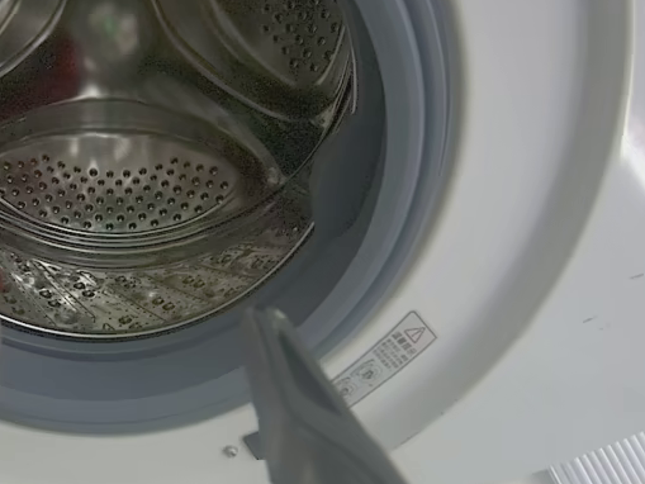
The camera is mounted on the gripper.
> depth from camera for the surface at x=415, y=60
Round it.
0.30 metres
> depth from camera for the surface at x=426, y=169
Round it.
0.33 metres
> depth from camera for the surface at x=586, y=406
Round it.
0.42 metres
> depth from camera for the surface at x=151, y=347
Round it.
0.41 metres
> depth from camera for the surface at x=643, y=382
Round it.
0.42 metres
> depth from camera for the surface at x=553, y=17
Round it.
0.31 metres
